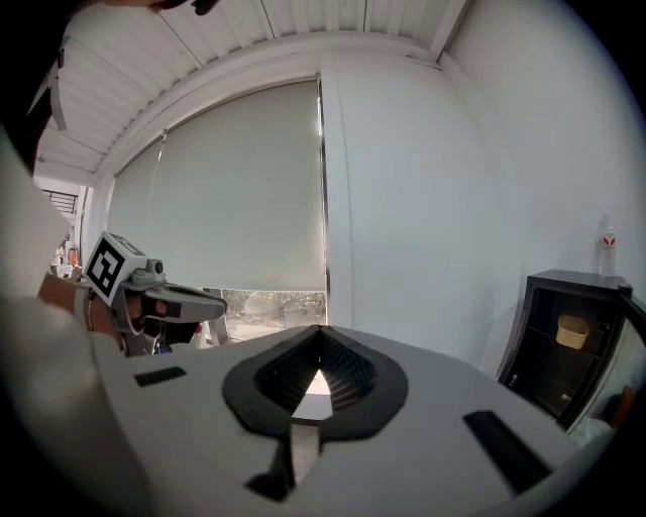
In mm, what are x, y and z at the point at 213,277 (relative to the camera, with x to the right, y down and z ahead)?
(-740, 157, 897)

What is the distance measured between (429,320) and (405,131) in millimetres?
958

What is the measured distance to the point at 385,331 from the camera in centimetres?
63.2

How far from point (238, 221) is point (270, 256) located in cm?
31.0

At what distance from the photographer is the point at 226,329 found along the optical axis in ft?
3.760

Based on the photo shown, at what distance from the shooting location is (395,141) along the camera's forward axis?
609 millimetres

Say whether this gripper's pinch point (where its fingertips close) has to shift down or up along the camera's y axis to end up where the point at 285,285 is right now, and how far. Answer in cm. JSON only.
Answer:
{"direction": "down", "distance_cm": 12.8}

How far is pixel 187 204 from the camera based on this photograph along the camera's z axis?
2.978 ft

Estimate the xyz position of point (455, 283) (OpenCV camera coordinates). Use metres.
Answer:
(0.651, 0.143, 0.600)

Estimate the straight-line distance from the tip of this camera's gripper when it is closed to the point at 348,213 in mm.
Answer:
587

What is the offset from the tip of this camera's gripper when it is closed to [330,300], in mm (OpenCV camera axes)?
(41, 150, 543)

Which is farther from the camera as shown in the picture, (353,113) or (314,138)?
(314,138)

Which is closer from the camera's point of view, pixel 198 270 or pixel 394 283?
pixel 394 283

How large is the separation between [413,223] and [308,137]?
2.698 feet

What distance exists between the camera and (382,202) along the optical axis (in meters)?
0.623

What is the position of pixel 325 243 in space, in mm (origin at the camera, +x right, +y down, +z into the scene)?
(15, -57, 842)

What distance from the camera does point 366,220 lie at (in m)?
0.630

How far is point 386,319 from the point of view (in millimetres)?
631

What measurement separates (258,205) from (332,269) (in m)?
0.602

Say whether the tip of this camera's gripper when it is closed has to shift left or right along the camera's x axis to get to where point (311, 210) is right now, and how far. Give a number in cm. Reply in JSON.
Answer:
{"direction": "left", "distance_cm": 5.8}

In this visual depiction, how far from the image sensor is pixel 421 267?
614mm

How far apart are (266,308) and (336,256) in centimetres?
105.0

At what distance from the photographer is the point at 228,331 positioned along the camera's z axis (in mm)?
1173

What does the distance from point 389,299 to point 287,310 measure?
0.942m

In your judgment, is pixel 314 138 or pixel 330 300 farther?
pixel 314 138
